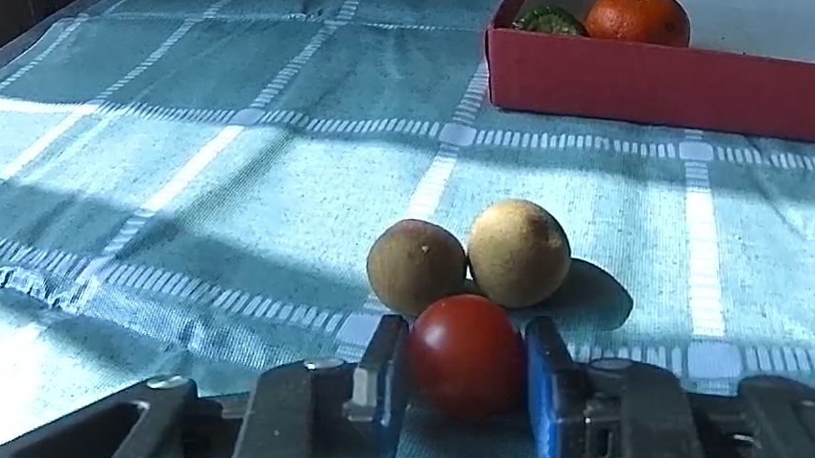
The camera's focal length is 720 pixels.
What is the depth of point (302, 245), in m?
0.216
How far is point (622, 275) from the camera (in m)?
0.199
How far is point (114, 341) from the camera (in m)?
0.175
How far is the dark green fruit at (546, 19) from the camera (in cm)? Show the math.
Physical span ≈ 2.5 cm
Endpoints: (519, 17), (580, 22)
Span in pixels = √((580 − 519)² + (22 − 17)²) = 61 px
Depth = focal length × physical span ÷ span in pixels = 720 × 2.5 ÷ 61 = 29.5 cm
